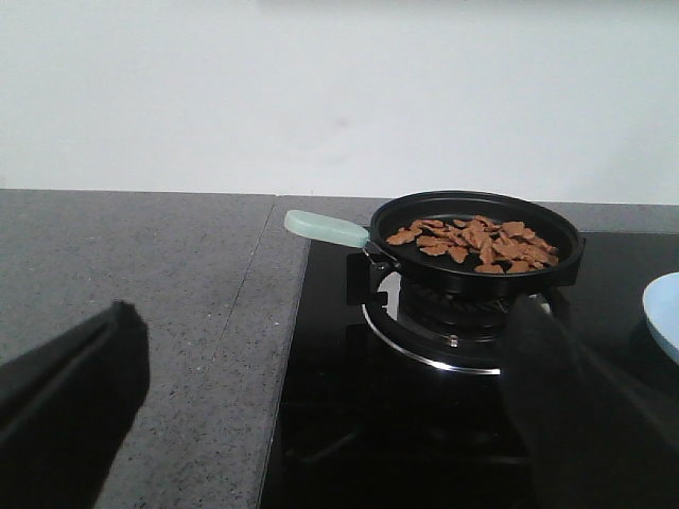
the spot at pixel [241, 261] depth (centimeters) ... 55.8
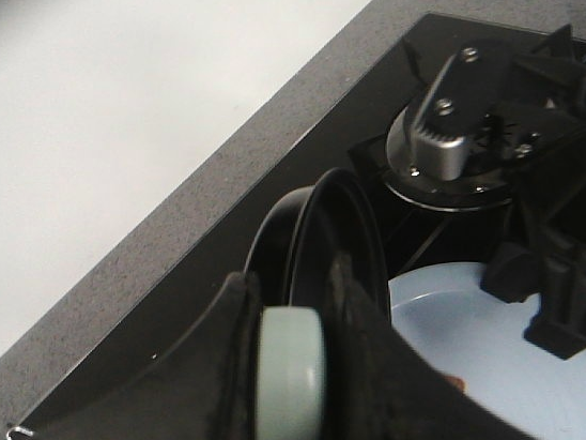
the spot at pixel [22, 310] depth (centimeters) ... 58.2
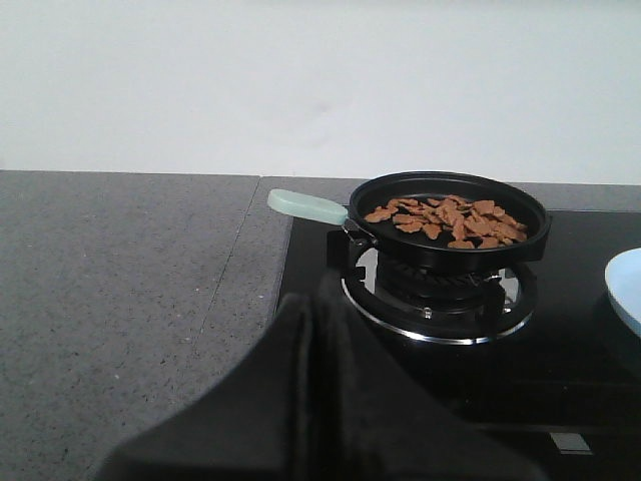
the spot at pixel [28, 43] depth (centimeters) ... 64.8
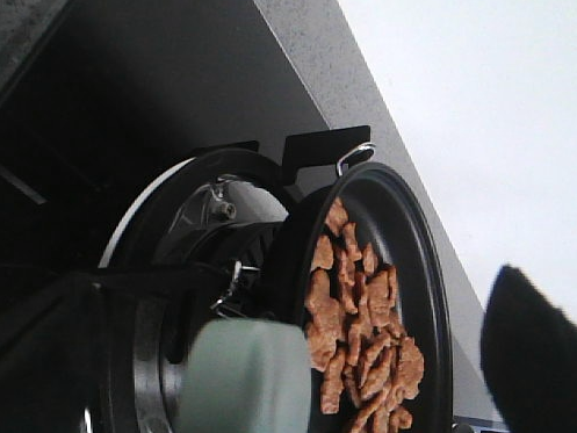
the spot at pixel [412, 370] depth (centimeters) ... 26.9
